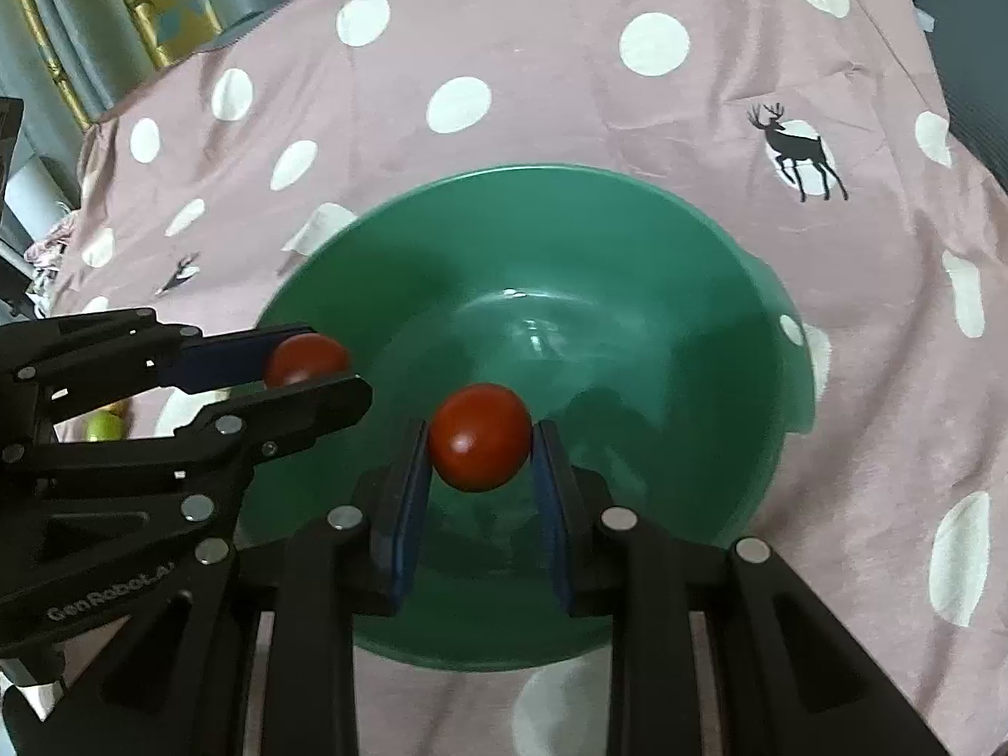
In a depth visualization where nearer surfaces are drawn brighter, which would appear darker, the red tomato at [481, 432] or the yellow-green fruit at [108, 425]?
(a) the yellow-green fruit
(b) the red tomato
a
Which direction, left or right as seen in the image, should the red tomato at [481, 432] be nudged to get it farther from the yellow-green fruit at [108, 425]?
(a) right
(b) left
a
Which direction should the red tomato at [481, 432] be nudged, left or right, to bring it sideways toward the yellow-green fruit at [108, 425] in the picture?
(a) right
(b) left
b
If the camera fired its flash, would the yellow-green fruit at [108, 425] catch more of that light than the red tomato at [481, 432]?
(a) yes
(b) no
b
